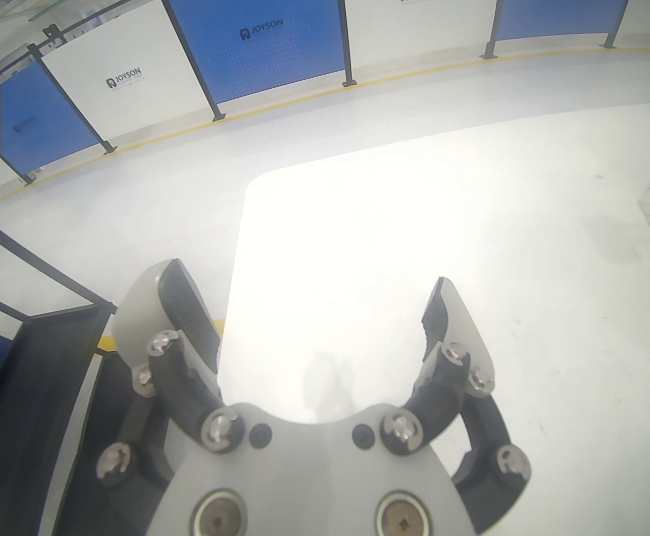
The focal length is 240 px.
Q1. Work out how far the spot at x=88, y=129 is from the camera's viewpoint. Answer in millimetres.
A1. About 2623mm

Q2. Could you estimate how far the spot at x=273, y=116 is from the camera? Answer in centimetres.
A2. About 237.7cm

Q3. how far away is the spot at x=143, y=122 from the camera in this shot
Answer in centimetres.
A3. About 263.0cm

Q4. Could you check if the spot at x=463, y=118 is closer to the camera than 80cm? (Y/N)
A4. N

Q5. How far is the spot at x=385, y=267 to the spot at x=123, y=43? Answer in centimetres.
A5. About 335.5cm

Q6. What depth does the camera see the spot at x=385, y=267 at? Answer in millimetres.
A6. About 287mm

